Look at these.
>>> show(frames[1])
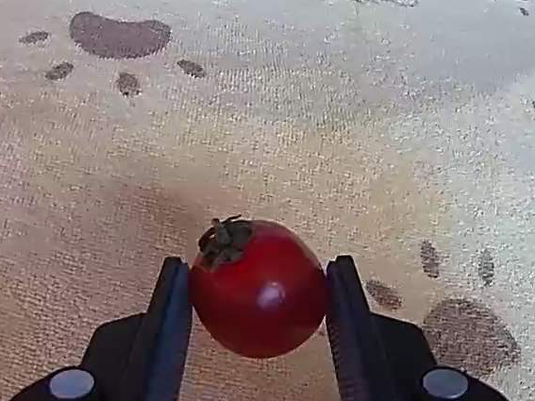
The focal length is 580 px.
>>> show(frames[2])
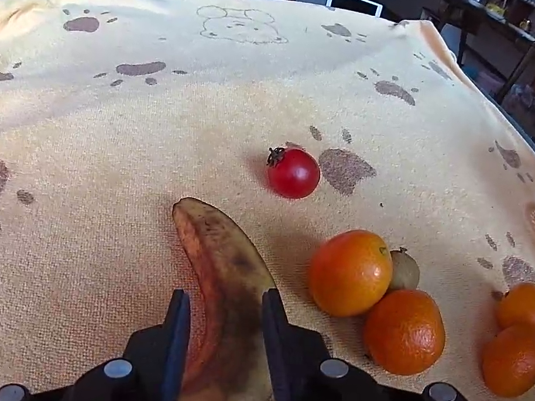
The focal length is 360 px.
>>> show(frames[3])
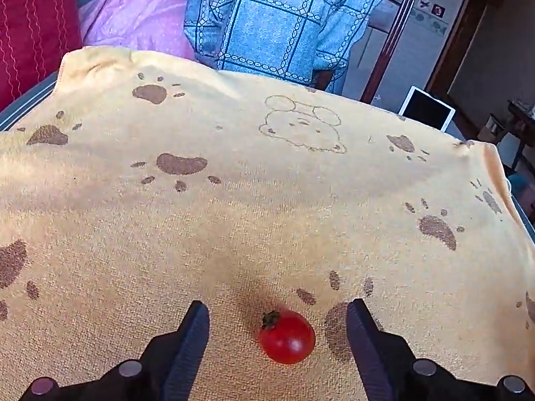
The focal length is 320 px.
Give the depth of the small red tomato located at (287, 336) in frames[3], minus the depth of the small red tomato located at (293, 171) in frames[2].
-3.8cm
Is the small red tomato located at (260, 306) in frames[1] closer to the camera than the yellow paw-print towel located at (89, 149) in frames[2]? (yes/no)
yes
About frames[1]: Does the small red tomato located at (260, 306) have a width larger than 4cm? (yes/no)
no
